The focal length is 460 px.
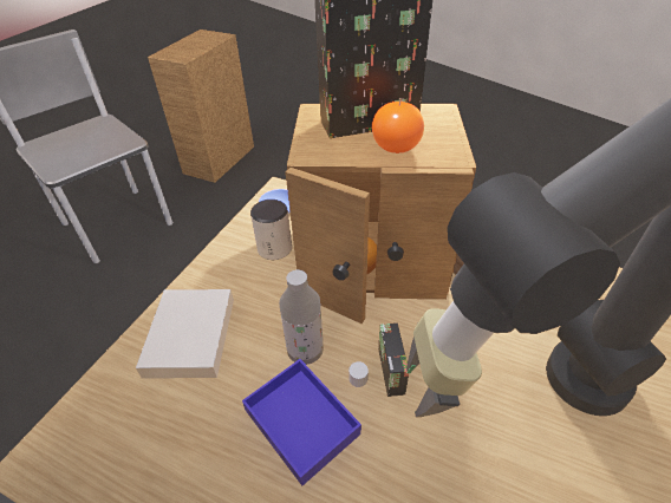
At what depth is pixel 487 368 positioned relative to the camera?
0.762 meters

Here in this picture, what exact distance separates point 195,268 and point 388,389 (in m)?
0.470

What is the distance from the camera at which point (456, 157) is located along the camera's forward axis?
2.288 ft

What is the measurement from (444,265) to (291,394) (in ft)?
1.112

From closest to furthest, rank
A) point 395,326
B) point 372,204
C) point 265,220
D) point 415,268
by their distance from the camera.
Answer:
point 395,326, point 415,268, point 265,220, point 372,204

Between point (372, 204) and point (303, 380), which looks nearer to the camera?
point (303, 380)

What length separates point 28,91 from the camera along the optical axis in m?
1.934

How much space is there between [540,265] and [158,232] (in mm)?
2203

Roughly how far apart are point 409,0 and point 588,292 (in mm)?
473

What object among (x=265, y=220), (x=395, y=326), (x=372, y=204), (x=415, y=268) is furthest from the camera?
(x=372, y=204)

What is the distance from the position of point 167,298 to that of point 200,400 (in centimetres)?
21.1

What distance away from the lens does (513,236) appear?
354 millimetres

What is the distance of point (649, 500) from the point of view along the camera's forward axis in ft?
2.023

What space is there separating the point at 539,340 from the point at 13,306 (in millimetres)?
2076

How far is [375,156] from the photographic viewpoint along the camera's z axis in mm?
705

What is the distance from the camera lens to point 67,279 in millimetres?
2062

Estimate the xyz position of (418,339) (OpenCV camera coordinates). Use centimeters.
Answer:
(9.2, 9.7, 50.8)

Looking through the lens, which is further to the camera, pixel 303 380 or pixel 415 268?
pixel 415 268

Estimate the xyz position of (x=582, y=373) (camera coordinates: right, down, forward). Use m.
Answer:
(0.373, 0.184, 0.694)

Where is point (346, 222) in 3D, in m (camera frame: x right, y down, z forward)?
(0.017, -0.043, 0.681)

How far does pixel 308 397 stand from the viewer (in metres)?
0.731

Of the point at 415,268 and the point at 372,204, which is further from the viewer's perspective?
the point at 372,204

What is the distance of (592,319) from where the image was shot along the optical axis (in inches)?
26.13
